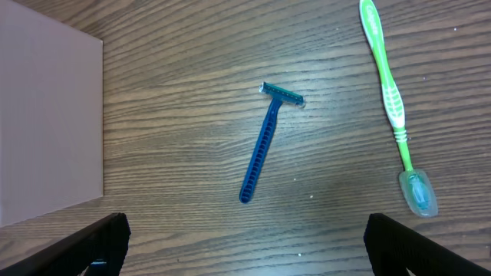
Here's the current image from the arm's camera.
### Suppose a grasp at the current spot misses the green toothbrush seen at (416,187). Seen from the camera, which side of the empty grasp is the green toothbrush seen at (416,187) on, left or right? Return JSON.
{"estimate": "right"}

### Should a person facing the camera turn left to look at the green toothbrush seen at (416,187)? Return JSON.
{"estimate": "yes"}

